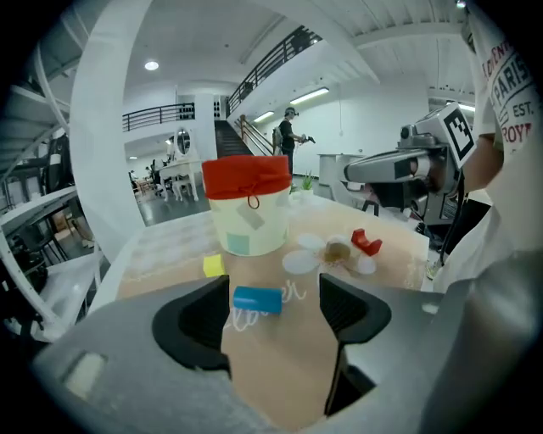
* **measured depth of the red notched block seen at (367,245):** 22.8 cm
* **distance from camera to the red liner seen at (246,177):** 18.5 cm
* **farther of the spot at pixel (337,228) and the spot at pixel (300,316):** the spot at pixel (337,228)
